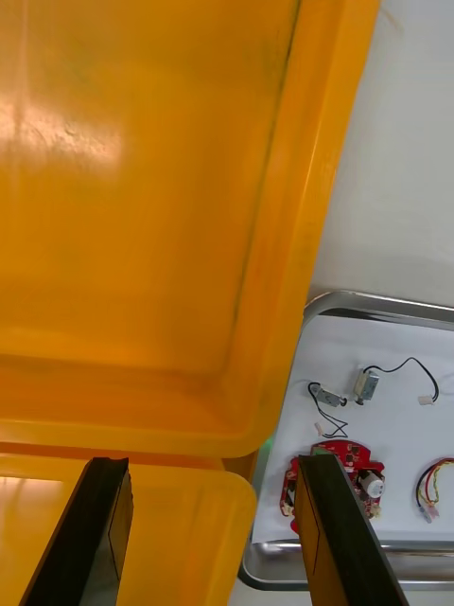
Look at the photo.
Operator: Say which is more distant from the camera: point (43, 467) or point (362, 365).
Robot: point (362, 365)
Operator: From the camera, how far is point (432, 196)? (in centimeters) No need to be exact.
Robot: 27
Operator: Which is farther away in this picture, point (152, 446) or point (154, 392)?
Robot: point (154, 392)
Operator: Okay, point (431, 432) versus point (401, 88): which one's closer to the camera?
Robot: point (401, 88)
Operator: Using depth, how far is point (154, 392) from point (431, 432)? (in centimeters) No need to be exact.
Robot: 25
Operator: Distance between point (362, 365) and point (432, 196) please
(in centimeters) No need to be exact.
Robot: 14
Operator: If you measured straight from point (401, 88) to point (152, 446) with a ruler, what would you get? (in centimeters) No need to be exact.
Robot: 28
